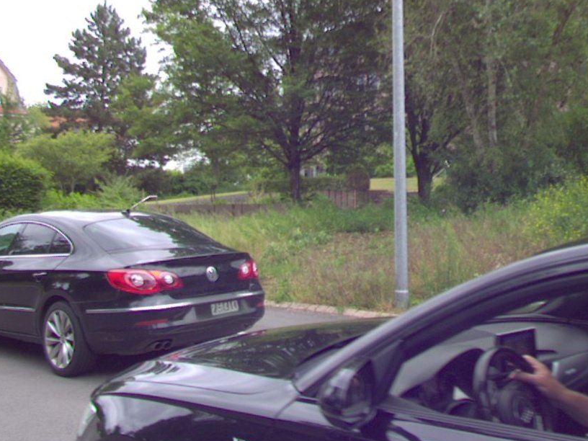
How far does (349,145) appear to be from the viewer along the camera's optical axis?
69.8 feet

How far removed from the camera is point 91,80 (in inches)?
1771

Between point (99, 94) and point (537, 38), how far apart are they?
118ft

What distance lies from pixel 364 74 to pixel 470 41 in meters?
7.15

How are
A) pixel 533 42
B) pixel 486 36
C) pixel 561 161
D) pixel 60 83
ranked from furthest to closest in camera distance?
pixel 60 83 > pixel 561 161 > pixel 533 42 > pixel 486 36

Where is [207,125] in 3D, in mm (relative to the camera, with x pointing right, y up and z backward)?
(-2223, 2405, -18727)

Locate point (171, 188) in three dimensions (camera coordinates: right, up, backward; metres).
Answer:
(-8.79, 2.27, -52.40)

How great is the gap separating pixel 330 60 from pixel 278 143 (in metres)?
3.72

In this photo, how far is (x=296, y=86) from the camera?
1883 cm

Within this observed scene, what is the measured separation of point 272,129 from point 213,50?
2.57m

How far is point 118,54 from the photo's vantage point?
45.5m

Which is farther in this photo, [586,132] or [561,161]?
[586,132]

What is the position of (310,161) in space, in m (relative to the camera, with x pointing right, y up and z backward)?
(0.57, 1.85, -23.01)

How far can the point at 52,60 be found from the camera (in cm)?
4607

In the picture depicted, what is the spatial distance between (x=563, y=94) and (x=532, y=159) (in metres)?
1.21

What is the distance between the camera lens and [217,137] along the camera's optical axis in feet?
59.3

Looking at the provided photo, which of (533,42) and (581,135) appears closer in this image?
(533,42)

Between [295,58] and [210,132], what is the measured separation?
436cm

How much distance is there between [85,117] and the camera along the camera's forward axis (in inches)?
1715

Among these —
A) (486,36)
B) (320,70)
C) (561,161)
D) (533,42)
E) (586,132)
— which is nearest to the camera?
(486,36)

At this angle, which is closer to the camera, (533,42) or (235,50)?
(533,42)

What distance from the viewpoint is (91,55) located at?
45.8 meters

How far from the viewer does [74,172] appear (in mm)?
30640
